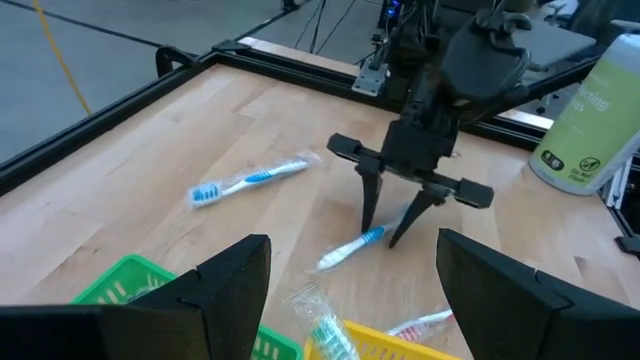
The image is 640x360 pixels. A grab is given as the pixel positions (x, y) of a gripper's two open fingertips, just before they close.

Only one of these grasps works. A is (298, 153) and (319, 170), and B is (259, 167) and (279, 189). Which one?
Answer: B

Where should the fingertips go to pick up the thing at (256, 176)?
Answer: [[267, 166], [282, 182]]

